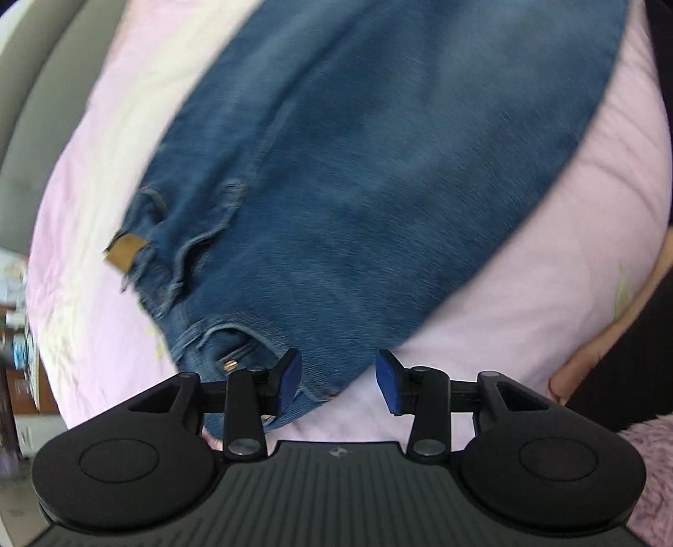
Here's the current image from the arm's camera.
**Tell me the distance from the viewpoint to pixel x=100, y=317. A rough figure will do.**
365 mm

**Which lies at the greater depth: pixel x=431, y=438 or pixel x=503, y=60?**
pixel x=503, y=60

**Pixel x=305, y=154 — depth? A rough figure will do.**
226 mm

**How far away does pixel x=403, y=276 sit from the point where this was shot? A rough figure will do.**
192 mm

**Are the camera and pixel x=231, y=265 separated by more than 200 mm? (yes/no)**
yes

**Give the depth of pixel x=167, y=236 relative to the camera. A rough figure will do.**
261 mm

